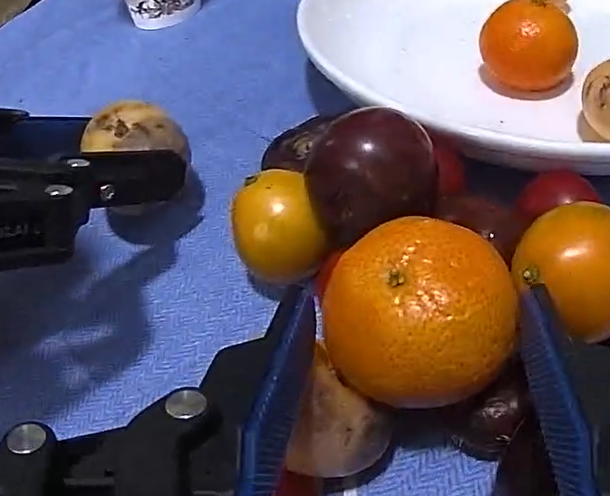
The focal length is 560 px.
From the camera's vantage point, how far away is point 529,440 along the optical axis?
0.386 ft

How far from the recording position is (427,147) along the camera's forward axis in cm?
16.0

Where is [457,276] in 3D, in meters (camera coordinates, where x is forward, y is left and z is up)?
(0.118, -0.033, -0.006)

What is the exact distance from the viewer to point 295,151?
21.4 centimetres

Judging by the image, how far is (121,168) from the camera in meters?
0.18

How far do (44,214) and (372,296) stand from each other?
85 mm

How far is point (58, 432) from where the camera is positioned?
6.72 inches

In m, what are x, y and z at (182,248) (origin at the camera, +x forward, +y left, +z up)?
(0.218, 0.049, -0.001)

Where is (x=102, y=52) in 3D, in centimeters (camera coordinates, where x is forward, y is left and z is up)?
(34.8, 14.3, 12.5)

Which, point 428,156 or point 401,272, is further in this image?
point 428,156

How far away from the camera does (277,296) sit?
196 mm

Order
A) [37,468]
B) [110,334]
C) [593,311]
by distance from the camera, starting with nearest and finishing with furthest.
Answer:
[37,468] < [593,311] < [110,334]

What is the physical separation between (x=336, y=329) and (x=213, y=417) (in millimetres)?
51

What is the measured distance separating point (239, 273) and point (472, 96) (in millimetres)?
131

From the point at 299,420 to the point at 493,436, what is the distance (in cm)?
5.0

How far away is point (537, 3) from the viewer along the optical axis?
214mm

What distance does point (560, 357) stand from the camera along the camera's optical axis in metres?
0.09

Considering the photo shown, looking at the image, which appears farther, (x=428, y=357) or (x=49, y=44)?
(x=49, y=44)

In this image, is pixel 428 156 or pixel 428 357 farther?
pixel 428 156

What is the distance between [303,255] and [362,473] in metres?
0.07

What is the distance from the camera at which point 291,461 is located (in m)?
0.13

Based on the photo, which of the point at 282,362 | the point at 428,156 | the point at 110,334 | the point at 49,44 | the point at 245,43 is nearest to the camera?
the point at 282,362

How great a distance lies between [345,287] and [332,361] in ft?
0.07
